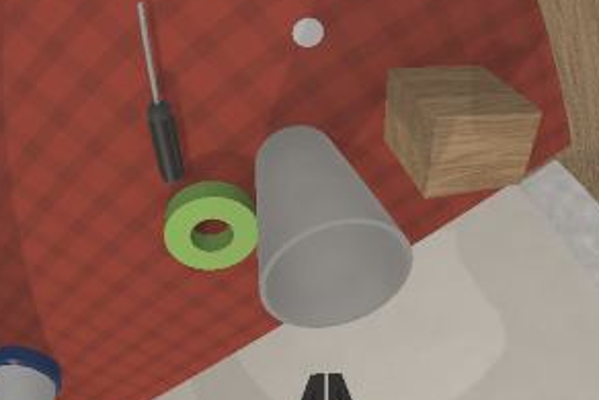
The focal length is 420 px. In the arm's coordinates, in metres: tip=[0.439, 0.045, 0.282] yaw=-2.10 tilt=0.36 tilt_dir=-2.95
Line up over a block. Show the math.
Block: at (458, 128)
Going straight down, the gripper lands at: (257, 123)
Offset right in the picture ≈ 0.102 m
Offset up in the picture ≈ 0.024 m
Picture right, in the arm's axes = (cos(yaw), sin(yaw)) = (cos(-2.10), sin(-2.10)) = (-0.505, -0.863)
Picture up, in the arm's axes = (-sin(yaw), cos(yaw)) = (0.863, -0.505)
Move = offset right * picture right + offset up * picture up = 0.102 * (-0.505, -0.863) + 0.024 * (0.863, -0.505) = (-0.031, -0.100) m
New position = tip + move = (0.439, 0.045) + (-0.031, -0.100) = (0.408, -0.055) m
Distance to move = sqrt((-0.031)^2 + (-0.100)^2) = 0.105 m
Lined up already (within 0.02 m)? 0.105 >= 0.02, so no
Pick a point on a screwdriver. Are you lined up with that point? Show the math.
Screwdriver: at (161, 122)
Going straight down, the gripper lands at: (257, 123)
Offset right in the picture ≈ -0.059 m
Offset up in the picture ≈ 0.021 m
Picture right, in the arm's axes = (cos(yaw), sin(yaw)) = (cos(-2.10), sin(-2.10)) = (-0.505, -0.863)
Picture up, in the arm's axes = (-sin(yaw), cos(yaw)) = (0.863, -0.505)
Move = offset right * picture right + offset up * picture up = -0.059 * (-0.505, -0.863) + 0.021 * (0.863, -0.505) = (0.048, 0.040) m
New position = tip + move = (0.439, 0.045) + (0.048, 0.040) = (0.487, 0.085) m
Distance to move = sqrt(0.048^2 + 0.040^2) = 0.062 m
Lined up (within 0.02 m)? 0.062 >= 0.02, so no
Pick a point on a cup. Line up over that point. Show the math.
Cup: at (327, 259)
Going straight down, the gripper lands at: (257, 123)
Offset right in the picture ≈ 0.029 m
Offset up in the picture ≈ -0.066 m
Picture right, in the arm's axes = (cos(yaw), sin(yaw)) = (cos(-2.10), sin(-2.10)) = (-0.505, -0.863)
Picture up, in the arm's axes = (-sin(yaw), cos(yaw)) = (0.863, -0.505)
Move = offset right * picture right + offset up * picture up = 0.029 * (-0.505, -0.863) + (-0.066) * (0.863, -0.505) = (-0.072, 0.008) m
New position = tip + move = (0.439, 0.045) + (-0.072, 0.008) = (0.367, 0.053) m
Distance to move = sqrt((-0.072)^2 + 0.008^2) = 0.072 m
Lined up already (within 0.02 m)? 0.072 >= 0.02, so no
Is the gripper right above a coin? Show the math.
Coin: at (308, 31)
Going straight down, the gripper lands at: (257, 123)
Offset right in the picture ≈ 0.035 m
Offset up in the picture ≈ 0.060 m
Picture right, in the arm's axes = (cos(yaw), sin(yaw)) = (cos(-2.10), sin(-2.10)) = (-0.505, -0.863)
Picture up, in the arm's axes = (-sin(yaw), cos(yaw)) = (0.863, -0.505)
Move = offset right * picture right + offset up * picture up = 0.035 * (-0.505, -0.863) + 0.060 * (0.863, -0.505) = (0.034, -0.061) m
New position = tip + move = (0.439, 0.045) + (0.034, -0.061) = (0.473, -0.016) m
Distance to move = sqrt(0.034^2 + (-0.061)^2) = 0.070 m
Lined up (within 0.02 m)? 0.070 >= 0.02, so no
